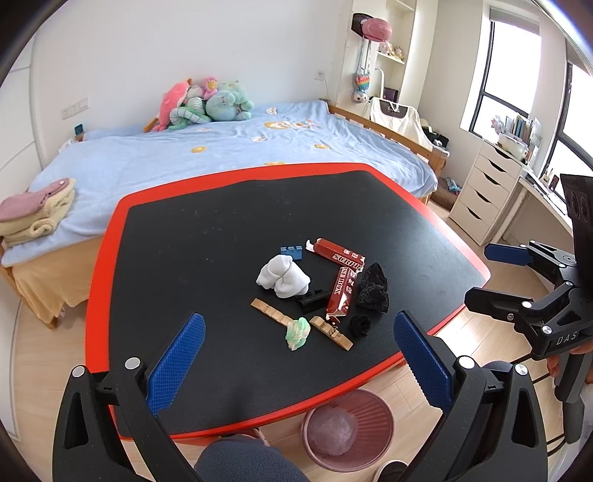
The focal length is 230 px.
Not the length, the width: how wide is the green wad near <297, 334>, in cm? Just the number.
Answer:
3.0
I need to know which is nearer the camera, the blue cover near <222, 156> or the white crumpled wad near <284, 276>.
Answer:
white crumpled wad
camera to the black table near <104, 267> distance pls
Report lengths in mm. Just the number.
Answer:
278
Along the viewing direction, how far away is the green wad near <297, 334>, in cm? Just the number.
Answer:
24.1
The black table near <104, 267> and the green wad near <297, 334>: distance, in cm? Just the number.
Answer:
33.4
